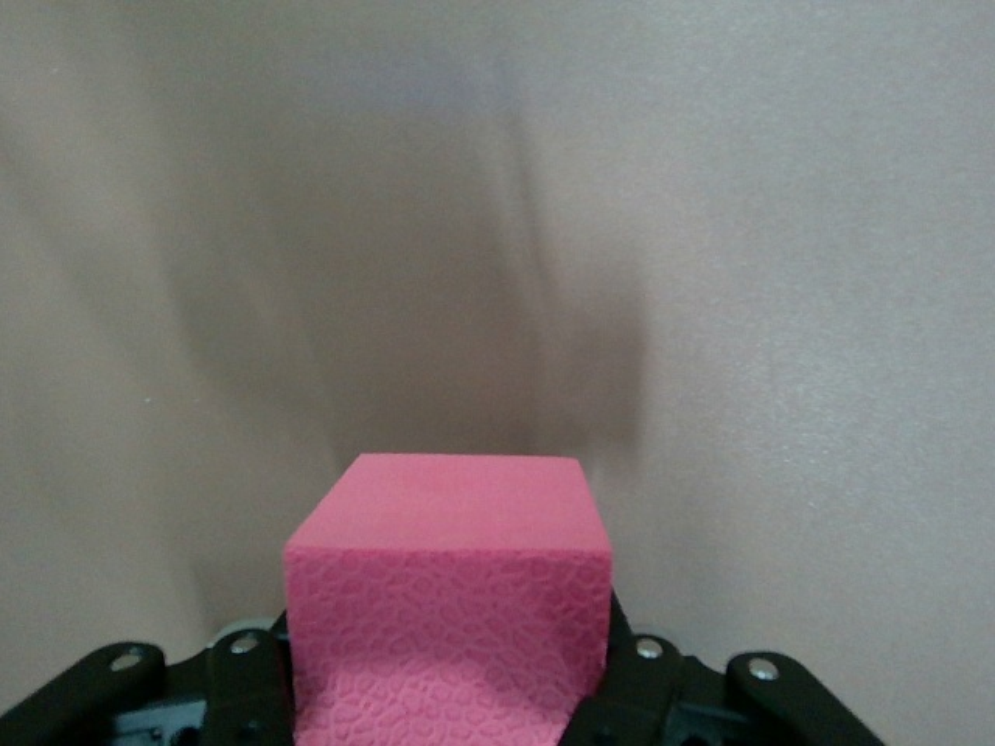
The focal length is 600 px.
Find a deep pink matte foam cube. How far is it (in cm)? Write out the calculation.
Position in the image: (451, 575)
Edges: (288, 599), (608, 599)
Apparent span = 608 − 288 = 320 px
Real span ≈ 5.8 cm
Distance from the camera = focal length × real span / apparent span = 600 × 5.8 / 320 = 10.9 cm
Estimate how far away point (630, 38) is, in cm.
15.3
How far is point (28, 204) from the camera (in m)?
0.198
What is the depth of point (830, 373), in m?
0.166
